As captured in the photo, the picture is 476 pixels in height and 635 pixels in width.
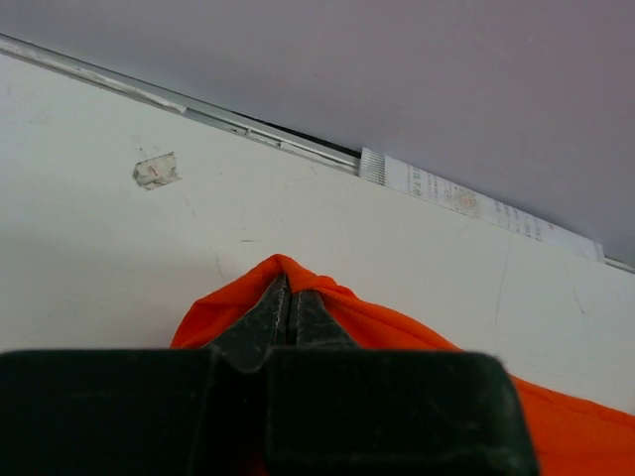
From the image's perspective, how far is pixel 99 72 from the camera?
0.906ft

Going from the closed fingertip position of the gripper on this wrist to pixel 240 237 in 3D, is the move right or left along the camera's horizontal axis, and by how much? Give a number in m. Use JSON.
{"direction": "left", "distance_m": 0.038}

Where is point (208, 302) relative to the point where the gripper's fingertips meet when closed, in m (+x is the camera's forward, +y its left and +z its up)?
(0.014, 0.037, -0.009)

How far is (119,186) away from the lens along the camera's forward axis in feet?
0.734

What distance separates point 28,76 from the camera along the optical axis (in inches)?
9.07

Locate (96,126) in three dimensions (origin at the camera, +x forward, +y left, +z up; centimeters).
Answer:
(23.5, 13.0, 7.0)

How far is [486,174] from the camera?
1.220ft

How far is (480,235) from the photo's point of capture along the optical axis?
1.128 ft

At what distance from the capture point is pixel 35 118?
0.221 m

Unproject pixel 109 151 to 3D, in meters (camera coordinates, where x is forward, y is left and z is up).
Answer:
(0.231, 0.120, 0.054)

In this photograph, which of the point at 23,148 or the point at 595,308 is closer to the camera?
the point at 23,148

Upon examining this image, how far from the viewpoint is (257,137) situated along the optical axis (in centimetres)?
32.1

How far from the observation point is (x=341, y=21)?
249mm

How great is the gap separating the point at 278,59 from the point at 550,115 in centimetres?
21.8

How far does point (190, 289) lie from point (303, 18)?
183 mm

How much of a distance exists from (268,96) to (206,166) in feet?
0.287

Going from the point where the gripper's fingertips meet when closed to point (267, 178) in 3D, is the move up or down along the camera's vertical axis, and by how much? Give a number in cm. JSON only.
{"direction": "up", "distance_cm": 6.1}

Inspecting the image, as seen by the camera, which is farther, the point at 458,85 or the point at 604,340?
the point at 604,340

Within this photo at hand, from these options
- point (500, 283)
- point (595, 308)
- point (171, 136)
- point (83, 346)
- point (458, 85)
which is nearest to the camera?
point (83, 346)

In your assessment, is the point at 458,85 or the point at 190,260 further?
the point at 458,85

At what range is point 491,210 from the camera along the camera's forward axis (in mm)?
388

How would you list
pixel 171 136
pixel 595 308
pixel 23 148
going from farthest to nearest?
pixel 595 308
pixel 171 136
pixel 23 148

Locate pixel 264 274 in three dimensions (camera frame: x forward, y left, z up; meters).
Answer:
(0.158, 0.018, -0.013)

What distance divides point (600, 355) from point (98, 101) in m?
0.441

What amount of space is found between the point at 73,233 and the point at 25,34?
0.528ft

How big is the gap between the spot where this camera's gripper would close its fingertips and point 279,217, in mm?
117

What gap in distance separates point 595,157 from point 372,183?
20.6 centimetres
